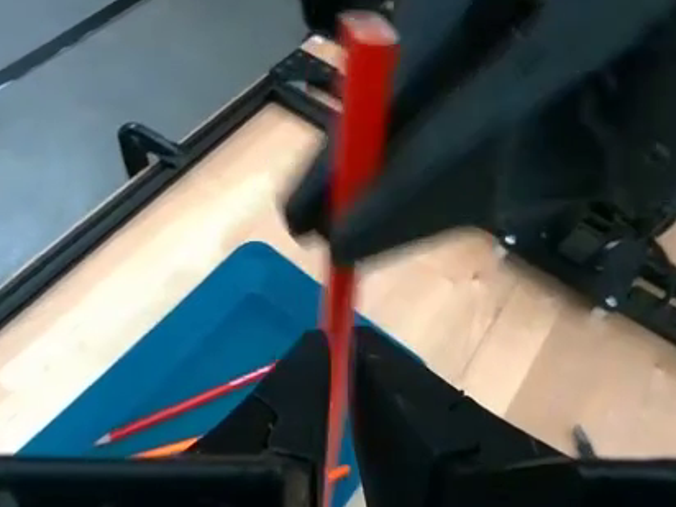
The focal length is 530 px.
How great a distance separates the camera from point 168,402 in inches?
16.45

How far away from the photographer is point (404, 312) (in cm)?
50.5

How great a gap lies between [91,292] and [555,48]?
450 mm

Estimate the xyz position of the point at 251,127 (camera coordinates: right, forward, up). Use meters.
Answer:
(-0.099, 0.598, 0.143)

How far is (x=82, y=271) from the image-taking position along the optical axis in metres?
0.469

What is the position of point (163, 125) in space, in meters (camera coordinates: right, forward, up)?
(-0.570, 1.688, 0.418)

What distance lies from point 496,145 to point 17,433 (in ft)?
1.412

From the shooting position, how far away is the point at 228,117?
1.914ft

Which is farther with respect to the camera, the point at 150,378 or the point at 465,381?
the point at 465,381

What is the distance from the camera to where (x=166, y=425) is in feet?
1.336

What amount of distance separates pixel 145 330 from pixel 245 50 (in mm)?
1726

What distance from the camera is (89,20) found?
1.900 m

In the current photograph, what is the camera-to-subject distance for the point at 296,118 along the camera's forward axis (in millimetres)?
617

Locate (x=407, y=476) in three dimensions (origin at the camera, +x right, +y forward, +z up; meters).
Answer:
(0.009, 0.072, -0.030)

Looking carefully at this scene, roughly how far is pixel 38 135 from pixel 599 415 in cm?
168.4

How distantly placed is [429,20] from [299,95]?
522mm

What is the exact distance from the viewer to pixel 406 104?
109 mm

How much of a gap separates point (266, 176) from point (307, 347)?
1.591ft

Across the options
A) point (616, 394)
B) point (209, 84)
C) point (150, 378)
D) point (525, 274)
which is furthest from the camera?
point (209, 84)

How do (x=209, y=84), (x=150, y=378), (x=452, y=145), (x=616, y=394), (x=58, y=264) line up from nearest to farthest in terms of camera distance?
(x=452, y=145), (x=150, y=378), (x=58, y=264), (x=616, y=394), (x=209, y=84)

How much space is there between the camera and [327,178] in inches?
3.99

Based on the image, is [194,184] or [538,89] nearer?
[538,89]

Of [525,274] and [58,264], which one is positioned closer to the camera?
[58,264]
